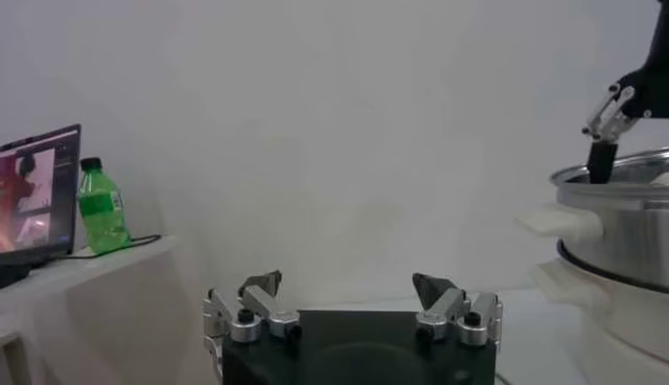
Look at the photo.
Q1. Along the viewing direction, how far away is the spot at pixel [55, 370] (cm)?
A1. Close to 101.8 cm.

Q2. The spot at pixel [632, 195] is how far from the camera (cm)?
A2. Estimated at 24.3 cm.

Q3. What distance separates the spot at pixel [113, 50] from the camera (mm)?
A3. Somewhere near 797 mm.

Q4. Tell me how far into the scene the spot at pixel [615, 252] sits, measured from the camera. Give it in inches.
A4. Maybe 10.3 in.

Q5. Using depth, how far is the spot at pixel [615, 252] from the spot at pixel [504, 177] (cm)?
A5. Just about 34.3 cm.

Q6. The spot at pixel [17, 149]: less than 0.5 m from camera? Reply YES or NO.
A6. NO

